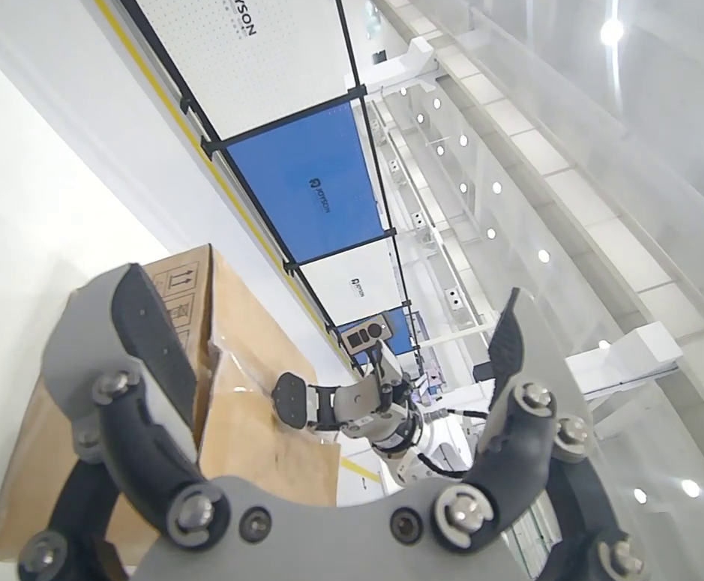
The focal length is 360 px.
How far away from the viewer does pixel (27, 367) sit? 0.28 m.
How far apart, point to point, are the box located at (263, 395) and pixel (319, 82)? 2.30 m.
Depth-wise, pixel (319, 82) or the box located at (263, 395): which comes first? The box located at (263, 395).
What's the range from the camera to pixel (239, 95)? 2.13 m.
What depth does the camera see pixel (693, 431) at? 4.51 m.
Which of these two is further from the camera: pixel (24, 369), pixel (447, 190)? Pixel (447, 190).
